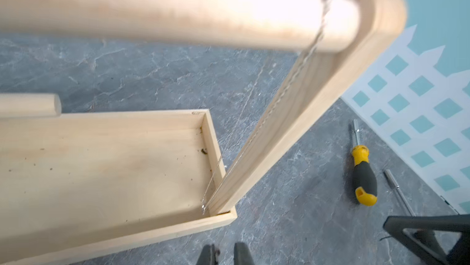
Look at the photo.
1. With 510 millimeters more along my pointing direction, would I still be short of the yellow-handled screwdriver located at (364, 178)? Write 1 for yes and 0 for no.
0
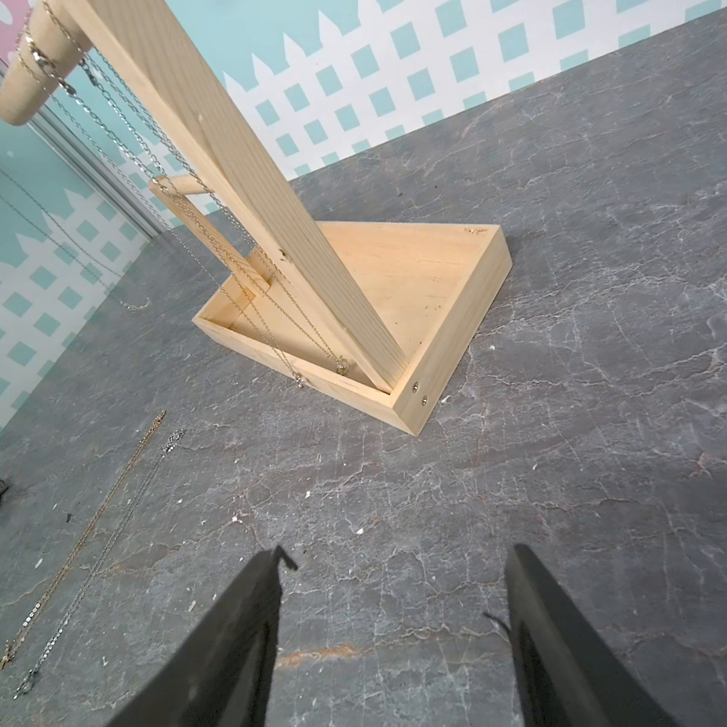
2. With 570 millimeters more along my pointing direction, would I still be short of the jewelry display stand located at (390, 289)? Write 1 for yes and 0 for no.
0
